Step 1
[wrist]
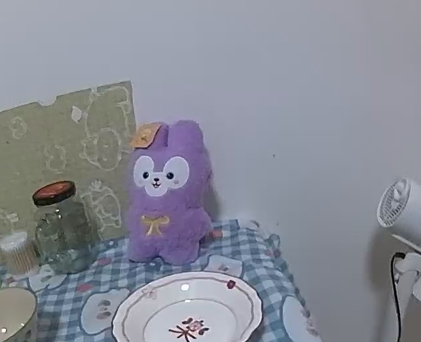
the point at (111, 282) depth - 0.580m.
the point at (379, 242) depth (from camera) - 0.808m.
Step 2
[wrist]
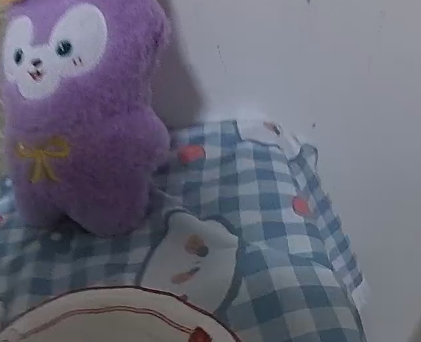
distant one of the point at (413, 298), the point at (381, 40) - The point at (413, 298).
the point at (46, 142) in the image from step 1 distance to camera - 0.650m.
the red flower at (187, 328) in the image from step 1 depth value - 0.451m.
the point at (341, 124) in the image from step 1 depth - 0.720m.
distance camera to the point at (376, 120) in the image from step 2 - 0.411m.
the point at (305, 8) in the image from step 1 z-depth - 0.649m.
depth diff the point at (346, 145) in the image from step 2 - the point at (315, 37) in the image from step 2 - 0.072m.
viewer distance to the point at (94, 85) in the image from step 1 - 0.639m.
